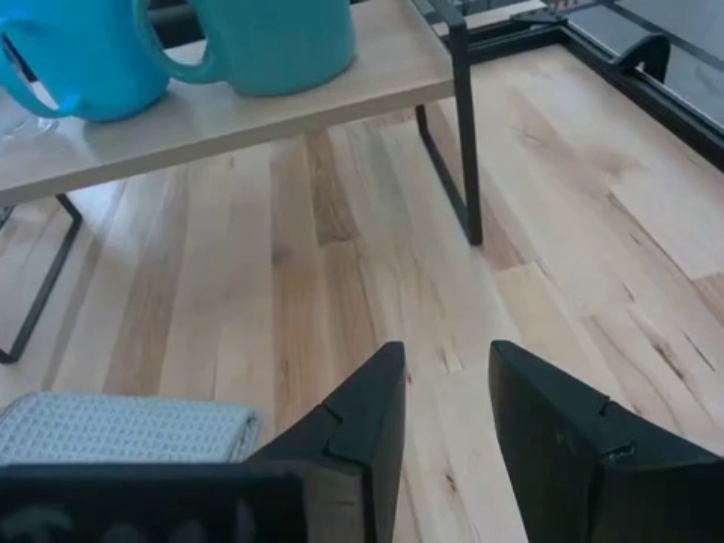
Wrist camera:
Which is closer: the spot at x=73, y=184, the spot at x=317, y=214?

the spot at x=73, y=184

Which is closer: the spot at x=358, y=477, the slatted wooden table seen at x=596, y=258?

the spot at x=358, y=477

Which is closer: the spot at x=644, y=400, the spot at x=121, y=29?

the spot at x=644, y=400

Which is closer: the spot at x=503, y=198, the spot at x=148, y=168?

the spot at x=148, y=168

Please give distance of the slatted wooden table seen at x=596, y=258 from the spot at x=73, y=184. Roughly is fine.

Approximately 37 centimetres.

